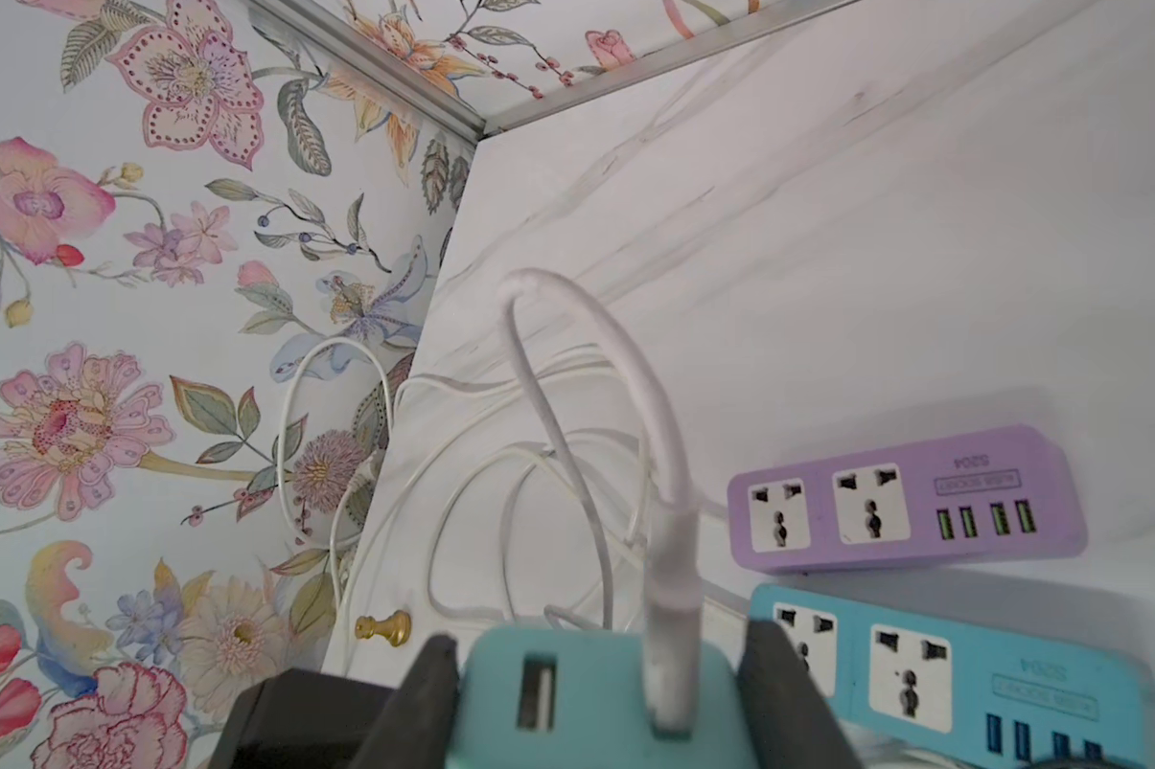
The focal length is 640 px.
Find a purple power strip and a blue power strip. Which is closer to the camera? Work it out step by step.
Purple power strip: at (977, 495), depth ~ 28.5 cm
Blue power strip: at (1003, 699), depth ~ 25.6 cm
Depths: 25.6 < 28.5
Answer: blue power strip
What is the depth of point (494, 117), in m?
0.846
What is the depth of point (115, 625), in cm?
63.0
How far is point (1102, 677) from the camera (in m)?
0.238
